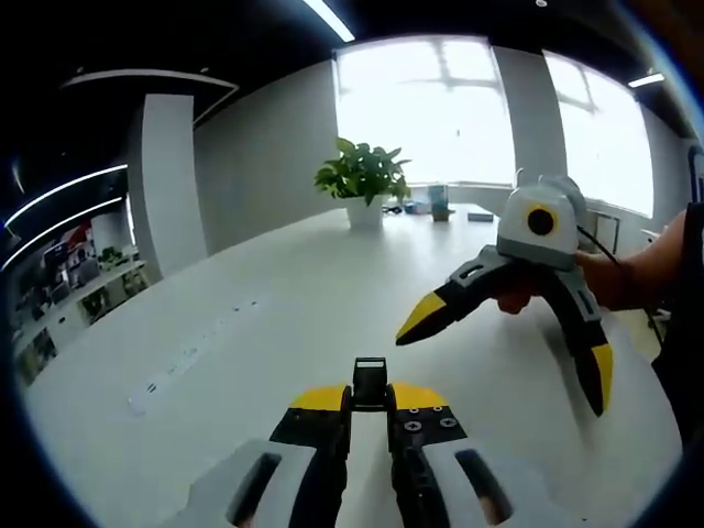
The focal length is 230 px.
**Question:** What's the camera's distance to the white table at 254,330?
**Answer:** Maybe 30 cm.

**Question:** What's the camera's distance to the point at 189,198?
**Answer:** Maybe 197 cm.

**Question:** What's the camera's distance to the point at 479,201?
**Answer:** Maybe 193 cm.

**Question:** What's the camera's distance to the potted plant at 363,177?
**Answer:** Maybe 77 cm.

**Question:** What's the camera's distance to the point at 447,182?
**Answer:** Maybe 202 cm.

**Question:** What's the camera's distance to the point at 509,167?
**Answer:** Maybe 175 cm.

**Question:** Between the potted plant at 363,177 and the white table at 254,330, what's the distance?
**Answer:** Estimated: 65 cm.

